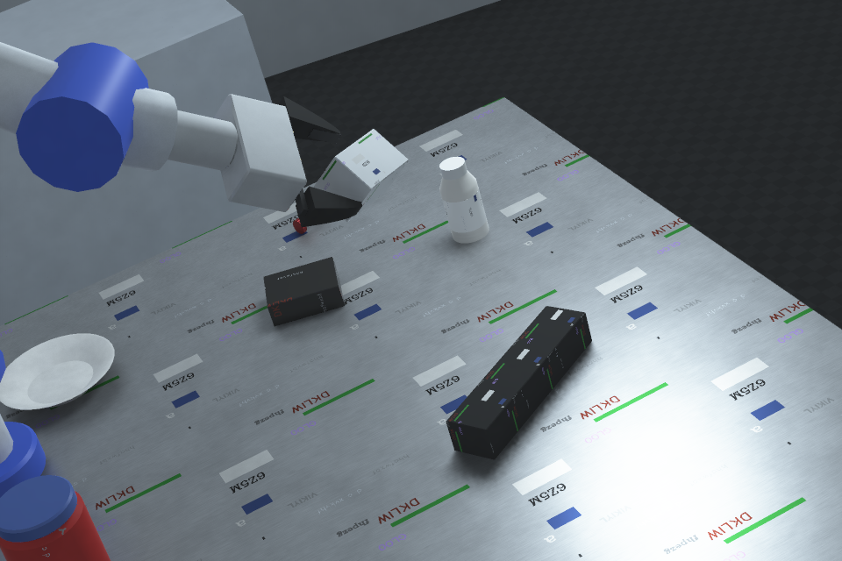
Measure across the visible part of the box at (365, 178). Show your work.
Physical span ~ 5.6 cm
Edge pixels: (340, 152), (380, 194)
Span in pixels = sqrt((380 - 340)**2 + (194 - 152)**2) = 58 px
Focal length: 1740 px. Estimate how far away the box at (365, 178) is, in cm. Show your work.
Depth = focal length * physical span / span in pixels = 1740 * 5.6 / 58 = 168.0 cm
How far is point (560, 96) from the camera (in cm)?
421.7
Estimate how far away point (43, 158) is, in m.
1.45
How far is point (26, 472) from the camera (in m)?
1.84
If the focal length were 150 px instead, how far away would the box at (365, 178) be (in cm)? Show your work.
Depth = focal length * physical span / span in pixels = 150 * 5.6 / 58 = 14.5 cm
